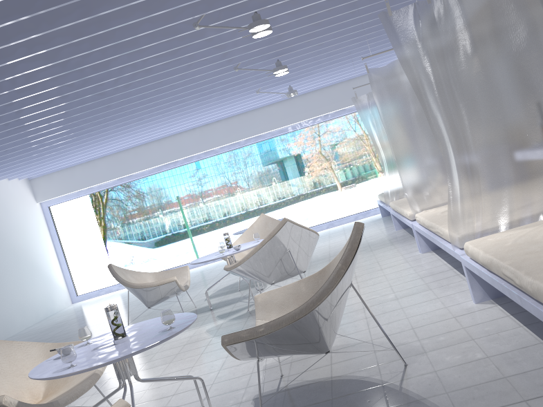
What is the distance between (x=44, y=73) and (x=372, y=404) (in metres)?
3.97

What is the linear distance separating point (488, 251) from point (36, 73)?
3956 millimetres

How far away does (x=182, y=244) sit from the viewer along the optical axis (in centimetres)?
1312

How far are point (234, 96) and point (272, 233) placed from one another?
14.8 ft

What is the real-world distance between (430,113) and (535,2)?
2.86 ft

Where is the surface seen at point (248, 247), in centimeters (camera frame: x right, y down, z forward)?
(-23, 43, 609)

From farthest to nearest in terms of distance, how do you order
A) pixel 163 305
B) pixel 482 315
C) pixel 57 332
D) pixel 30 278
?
pixel 30 278 → pixel 57 332 → pixel 163 305 → pixel 482 315

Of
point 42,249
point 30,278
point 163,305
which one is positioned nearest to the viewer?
point 163,305

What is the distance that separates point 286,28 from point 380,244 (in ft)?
9.12

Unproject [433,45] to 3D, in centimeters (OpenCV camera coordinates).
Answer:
(98, -95, 370)

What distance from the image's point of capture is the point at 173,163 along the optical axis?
11366 millimetres

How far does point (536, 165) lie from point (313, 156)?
9116mm

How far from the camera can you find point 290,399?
3.06 meters

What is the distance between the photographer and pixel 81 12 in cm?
408

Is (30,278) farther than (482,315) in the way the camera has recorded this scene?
Yes

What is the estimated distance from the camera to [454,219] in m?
3.78

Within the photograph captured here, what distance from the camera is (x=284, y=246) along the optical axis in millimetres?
5283

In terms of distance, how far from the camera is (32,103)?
595 centimetres

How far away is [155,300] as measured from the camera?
6221 mm

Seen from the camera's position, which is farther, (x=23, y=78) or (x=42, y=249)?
(x=42, y=249)

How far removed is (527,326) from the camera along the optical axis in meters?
3.04

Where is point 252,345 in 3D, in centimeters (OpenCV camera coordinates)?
(-8, 63, 273)

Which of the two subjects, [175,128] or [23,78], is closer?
[23,78]
